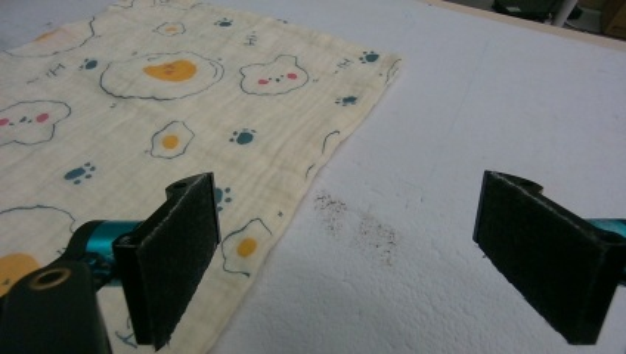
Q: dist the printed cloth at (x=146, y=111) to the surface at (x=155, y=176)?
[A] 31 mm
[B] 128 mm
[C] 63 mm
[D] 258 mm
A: C
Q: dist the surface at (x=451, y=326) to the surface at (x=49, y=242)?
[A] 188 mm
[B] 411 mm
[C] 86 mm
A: A
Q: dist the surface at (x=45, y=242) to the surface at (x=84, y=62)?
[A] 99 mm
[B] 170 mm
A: B
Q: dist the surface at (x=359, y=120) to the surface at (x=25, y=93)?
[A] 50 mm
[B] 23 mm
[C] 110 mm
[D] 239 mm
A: D
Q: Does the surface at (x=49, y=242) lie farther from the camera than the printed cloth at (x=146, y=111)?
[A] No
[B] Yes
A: A
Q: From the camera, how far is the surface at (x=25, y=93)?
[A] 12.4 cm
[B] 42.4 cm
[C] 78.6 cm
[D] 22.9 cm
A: D
